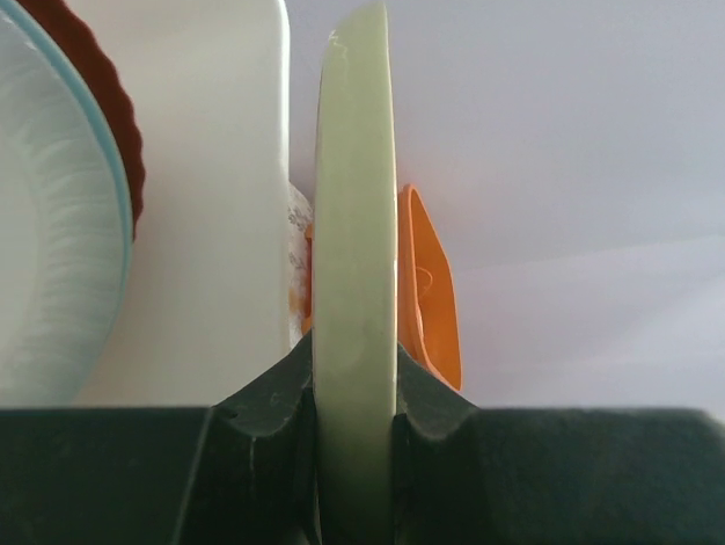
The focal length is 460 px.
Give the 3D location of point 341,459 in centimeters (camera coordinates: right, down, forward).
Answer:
(-0.4, 3.3, 8.1)

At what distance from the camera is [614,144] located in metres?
0.615

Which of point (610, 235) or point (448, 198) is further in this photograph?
point (610, 235)

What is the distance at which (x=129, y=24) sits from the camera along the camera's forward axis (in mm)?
298

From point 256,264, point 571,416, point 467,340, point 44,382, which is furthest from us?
point 467,340

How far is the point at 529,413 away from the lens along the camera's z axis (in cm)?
3.4

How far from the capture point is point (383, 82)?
0.290 feet

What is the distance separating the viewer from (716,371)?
882 mm

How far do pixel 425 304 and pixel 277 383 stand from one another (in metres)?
0.873

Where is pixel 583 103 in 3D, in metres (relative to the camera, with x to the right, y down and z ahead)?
(0.260, -0.198, 0.534)

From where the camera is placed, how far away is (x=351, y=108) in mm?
87

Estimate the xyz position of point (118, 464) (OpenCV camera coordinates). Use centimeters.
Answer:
(-1.7, 1.3, 3.1)

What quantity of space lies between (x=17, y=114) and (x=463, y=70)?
0.435m

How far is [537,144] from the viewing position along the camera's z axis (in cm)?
61.1

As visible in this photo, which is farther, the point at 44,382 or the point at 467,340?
the point at 467,340

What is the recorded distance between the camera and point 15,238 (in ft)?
0.474

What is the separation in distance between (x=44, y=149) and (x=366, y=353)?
142mm

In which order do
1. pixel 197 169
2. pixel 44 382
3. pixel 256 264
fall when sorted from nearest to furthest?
pixel 44 382 → pixel 256 264 → pixel 197 169

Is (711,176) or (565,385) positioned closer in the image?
(711,176)

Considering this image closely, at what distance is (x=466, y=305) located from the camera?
1081mm

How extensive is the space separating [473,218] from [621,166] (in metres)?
0.250

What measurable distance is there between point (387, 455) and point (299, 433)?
0.67 inches

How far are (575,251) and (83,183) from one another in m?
1.001
